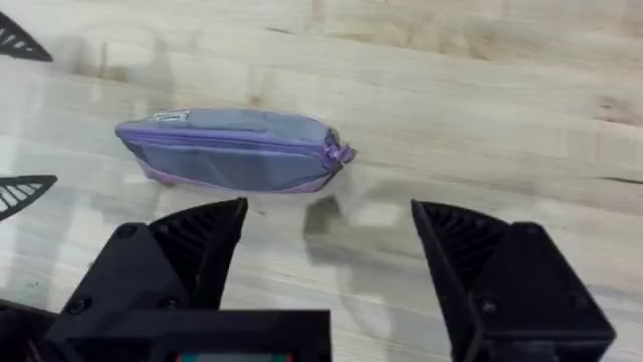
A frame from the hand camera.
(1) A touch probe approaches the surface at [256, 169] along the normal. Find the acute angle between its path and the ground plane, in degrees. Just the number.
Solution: 42
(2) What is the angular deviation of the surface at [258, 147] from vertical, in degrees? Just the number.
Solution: 69
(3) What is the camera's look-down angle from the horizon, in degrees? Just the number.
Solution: 83
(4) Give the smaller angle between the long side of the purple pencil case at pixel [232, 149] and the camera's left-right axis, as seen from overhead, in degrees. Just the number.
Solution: 4
